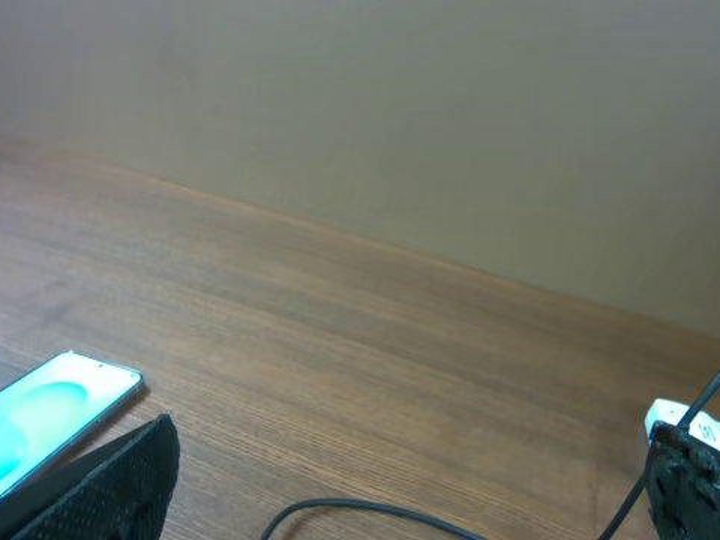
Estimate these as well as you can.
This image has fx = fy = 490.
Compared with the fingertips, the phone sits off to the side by 23.1 cm left.
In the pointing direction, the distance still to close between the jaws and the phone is 14.8 cm.
